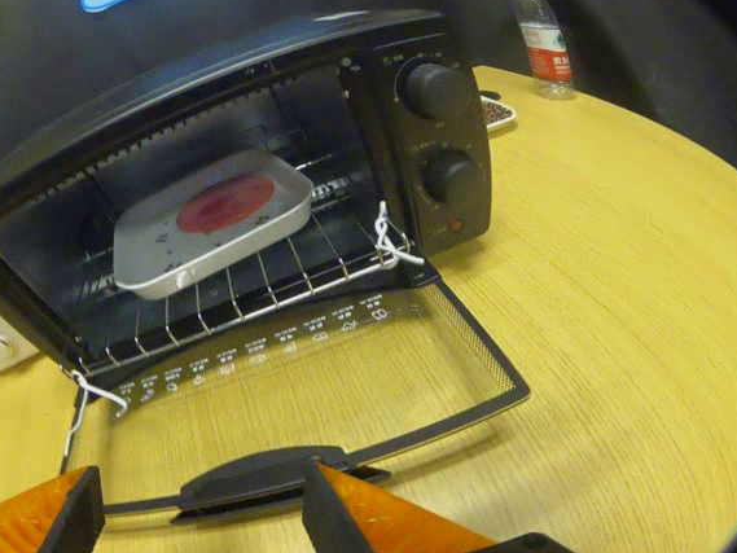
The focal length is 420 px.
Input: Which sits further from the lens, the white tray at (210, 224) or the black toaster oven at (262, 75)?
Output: the white tray
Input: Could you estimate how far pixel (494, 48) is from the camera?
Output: 70.3 centimeters
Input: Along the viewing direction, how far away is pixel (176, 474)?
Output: 21.3 centimeters
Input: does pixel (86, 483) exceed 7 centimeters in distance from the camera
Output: yep
